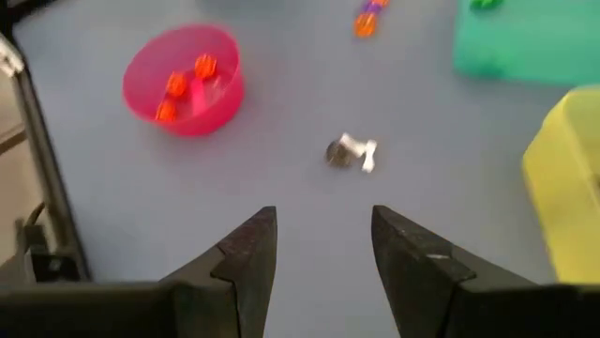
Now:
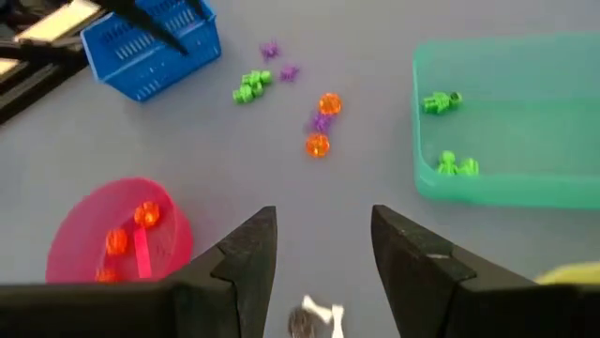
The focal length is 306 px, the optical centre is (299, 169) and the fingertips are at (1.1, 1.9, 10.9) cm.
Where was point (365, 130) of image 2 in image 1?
[411, 16]
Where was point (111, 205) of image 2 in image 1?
[186, 46]
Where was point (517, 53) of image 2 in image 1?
out of view
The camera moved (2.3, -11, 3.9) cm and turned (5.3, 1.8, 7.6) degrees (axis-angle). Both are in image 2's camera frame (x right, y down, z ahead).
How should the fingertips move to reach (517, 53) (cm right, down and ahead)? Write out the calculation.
In image 1: out of view, so can't triangulate
Depth by eye ≈ 24.9 cm
Right of the camera ≈ 18.0 cm
Down from the camera ≈ -9.6 cm
Offset = (right, down, depth) − fingertips = (18.0, -9.6, 24.9) − (1.1, 1.9, 10.9) = (16.9, -11.5, 14.0) cm
Is that point where the fingertips would close? no
